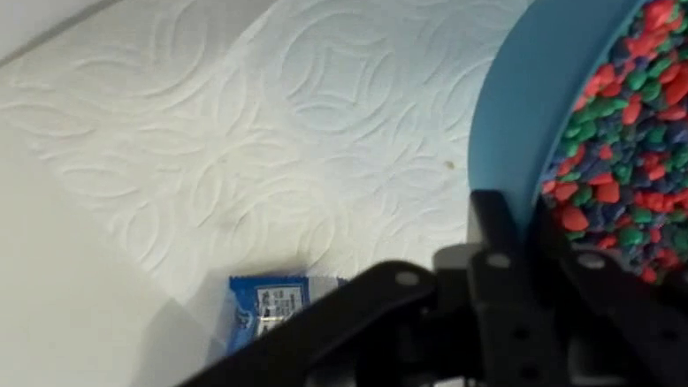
1. The spot at pixel (298, 159) — depth?
252 mm
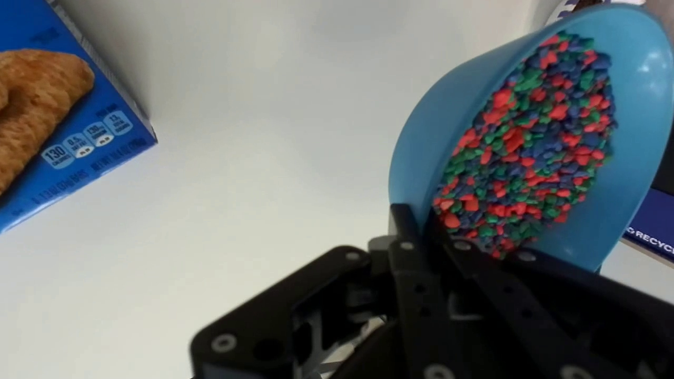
2. The spot at pixel (267, 56) — depth?
269 mm
